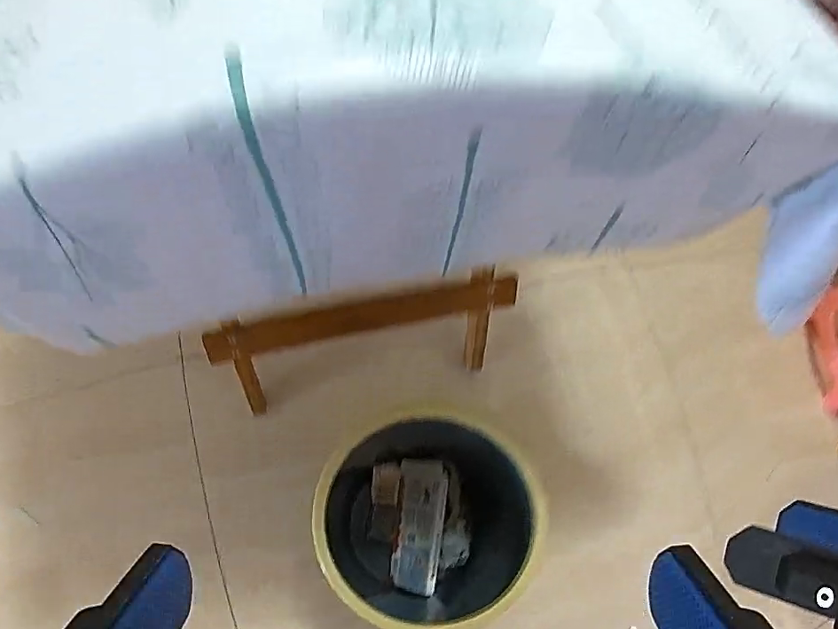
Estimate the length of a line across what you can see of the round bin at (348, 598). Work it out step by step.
Actual span: about 24.2 cm
Edge pixels: (334, 591), (520, 465)
Apparent span = sqrt((520 - 334)^2 + (591 - 465)^2) = 225 px
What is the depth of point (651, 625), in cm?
77.6
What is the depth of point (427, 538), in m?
0.724
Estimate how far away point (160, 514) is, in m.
0.746
